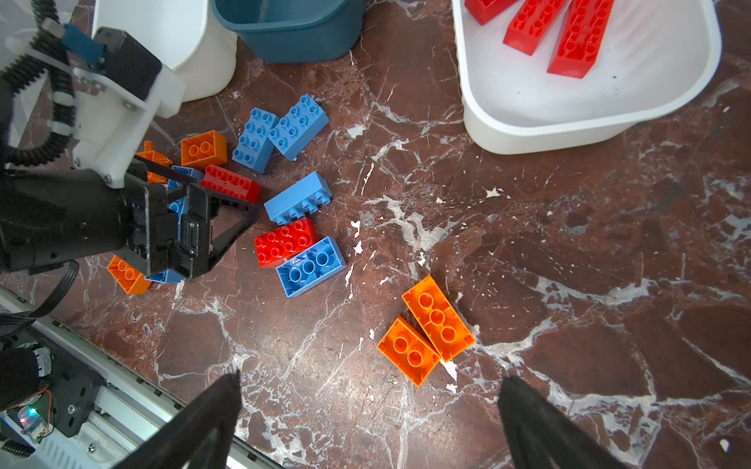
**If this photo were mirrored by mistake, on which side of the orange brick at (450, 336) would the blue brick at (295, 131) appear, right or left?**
right

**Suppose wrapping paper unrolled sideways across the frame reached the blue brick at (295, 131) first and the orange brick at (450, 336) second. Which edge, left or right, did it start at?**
left

